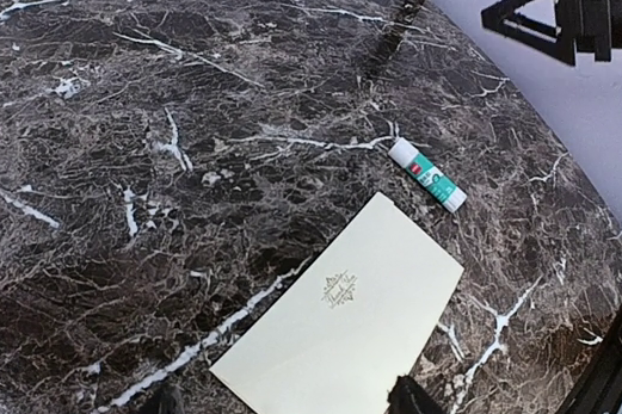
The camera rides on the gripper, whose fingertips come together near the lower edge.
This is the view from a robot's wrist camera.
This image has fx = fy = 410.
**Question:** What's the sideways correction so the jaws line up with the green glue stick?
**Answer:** 12.1 centimetres right

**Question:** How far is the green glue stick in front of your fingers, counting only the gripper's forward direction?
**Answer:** 30.5 centimetres

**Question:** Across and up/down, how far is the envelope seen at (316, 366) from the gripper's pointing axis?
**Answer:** 2.2 centimetres right, 12.8 centimetres down

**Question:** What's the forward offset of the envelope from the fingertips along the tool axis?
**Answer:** 12.0 centimetres

